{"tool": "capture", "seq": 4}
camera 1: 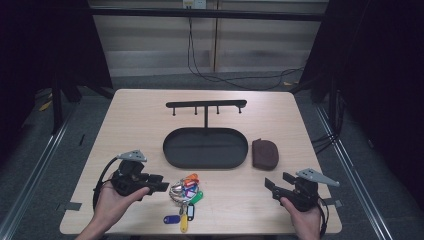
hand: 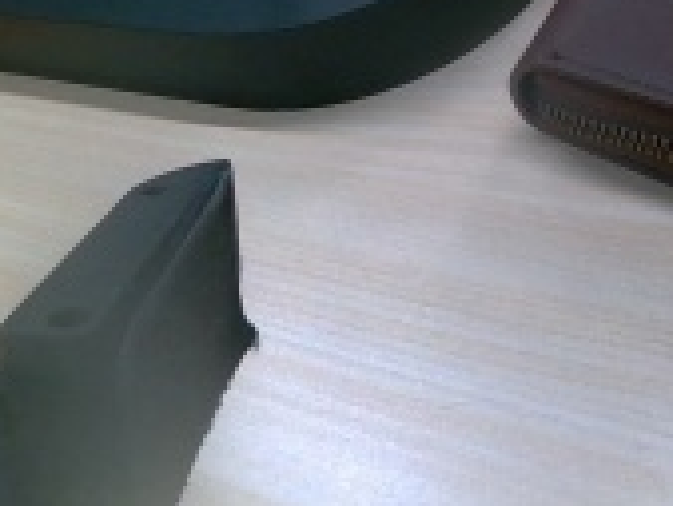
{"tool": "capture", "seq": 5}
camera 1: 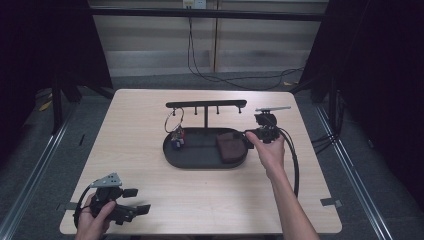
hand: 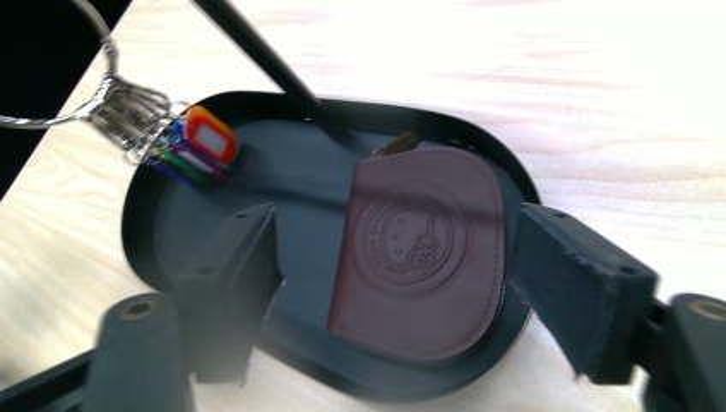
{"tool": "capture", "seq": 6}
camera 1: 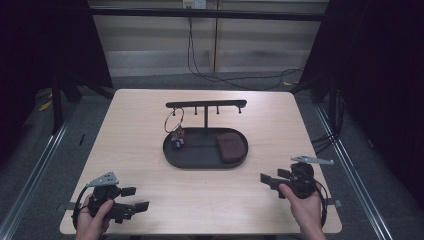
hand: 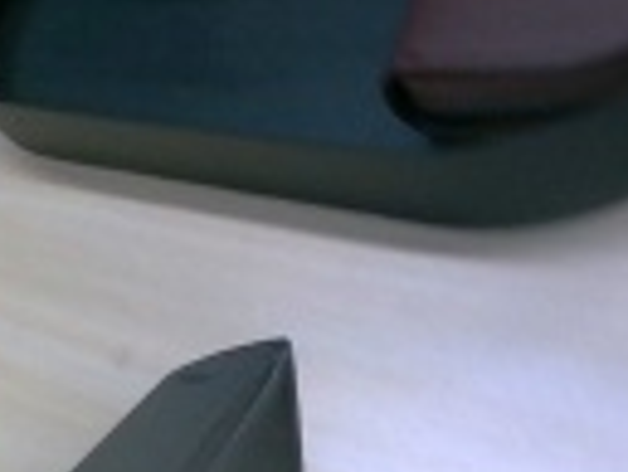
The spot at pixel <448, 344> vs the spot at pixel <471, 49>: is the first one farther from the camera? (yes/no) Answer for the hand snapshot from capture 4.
No

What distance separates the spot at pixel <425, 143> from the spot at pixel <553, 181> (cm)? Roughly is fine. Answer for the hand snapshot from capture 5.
It comes to 8 centimetres.

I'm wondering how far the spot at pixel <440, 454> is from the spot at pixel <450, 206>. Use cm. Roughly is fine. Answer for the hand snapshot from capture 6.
That's roughly 6 centimetres.

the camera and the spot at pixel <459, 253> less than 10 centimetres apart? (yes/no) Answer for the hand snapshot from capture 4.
No

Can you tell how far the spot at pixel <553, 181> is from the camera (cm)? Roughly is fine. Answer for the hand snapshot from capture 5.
Approximately 20 centimetres.

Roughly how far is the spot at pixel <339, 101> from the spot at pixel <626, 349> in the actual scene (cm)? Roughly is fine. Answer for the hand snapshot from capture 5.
approx 20 centimetres

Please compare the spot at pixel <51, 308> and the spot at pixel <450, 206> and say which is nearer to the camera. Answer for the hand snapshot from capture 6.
Should be the spot at pixel <450, 206>.

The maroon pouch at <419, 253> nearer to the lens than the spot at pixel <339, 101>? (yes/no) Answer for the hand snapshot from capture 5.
Yes

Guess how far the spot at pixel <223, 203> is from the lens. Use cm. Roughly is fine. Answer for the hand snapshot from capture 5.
Estimated at 28 centimetres.

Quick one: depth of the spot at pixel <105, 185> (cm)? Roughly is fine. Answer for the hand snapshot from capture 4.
It's 25 centimetres away.

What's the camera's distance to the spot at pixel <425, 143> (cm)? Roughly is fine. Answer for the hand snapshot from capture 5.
Maybe 23 centimetres.

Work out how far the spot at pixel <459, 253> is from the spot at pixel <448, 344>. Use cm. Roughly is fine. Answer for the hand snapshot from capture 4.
Estimated: 2 centimetres.

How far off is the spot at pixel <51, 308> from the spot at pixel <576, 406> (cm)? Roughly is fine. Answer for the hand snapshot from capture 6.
I'd say 16 centimetres.

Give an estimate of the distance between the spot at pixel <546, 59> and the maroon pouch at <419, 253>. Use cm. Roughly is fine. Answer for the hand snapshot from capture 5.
roughly 15 centimetres

